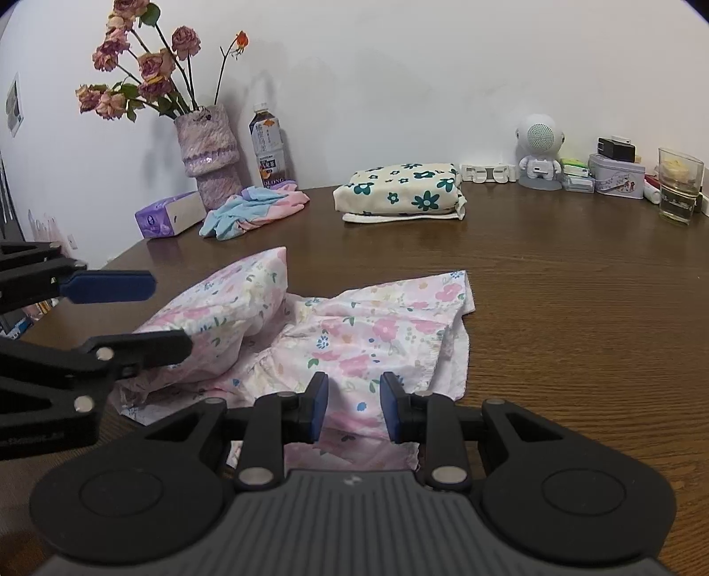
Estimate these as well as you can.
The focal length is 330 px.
Operator: the camera and the folded cream cloth at (399,191) more than 900 millimeters apart? Write 1 for yes and 0 for no.
Robot: 0
Operator: Camera distance of the pink floral garment at (355,341), in mm?
Robot: 172 millimeters
Operator: Estimate how far from the lens the brown table at (576,310) is. Measure in mm.
Robot: 217 millimeters
